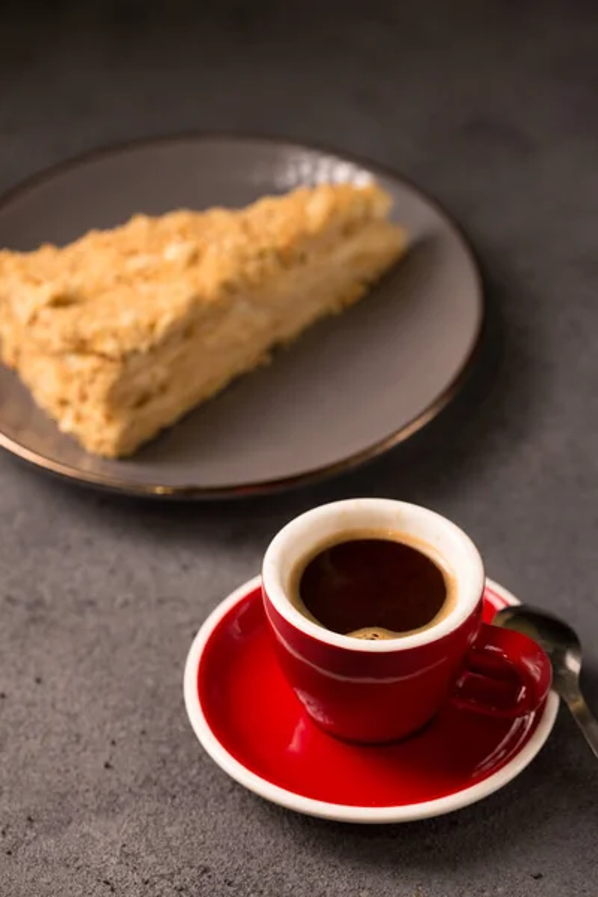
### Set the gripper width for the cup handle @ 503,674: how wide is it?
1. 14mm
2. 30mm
2

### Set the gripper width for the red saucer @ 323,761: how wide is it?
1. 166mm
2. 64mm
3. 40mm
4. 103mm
4

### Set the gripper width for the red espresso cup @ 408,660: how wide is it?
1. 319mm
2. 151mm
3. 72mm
3

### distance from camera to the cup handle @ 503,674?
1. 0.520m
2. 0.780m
1

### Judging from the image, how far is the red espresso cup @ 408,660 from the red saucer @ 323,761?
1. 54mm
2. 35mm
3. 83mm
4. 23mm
1

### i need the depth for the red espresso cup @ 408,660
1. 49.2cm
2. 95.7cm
1

